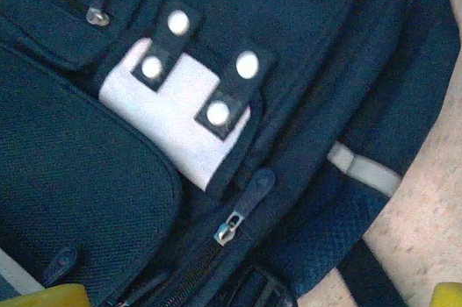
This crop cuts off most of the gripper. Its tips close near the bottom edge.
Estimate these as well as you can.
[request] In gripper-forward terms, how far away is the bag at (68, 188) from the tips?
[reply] 11.1 cm
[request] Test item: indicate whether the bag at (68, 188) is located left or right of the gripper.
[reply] left
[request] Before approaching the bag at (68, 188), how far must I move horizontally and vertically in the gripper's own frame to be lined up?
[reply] 11.3 cm left, then 2.6 cm down
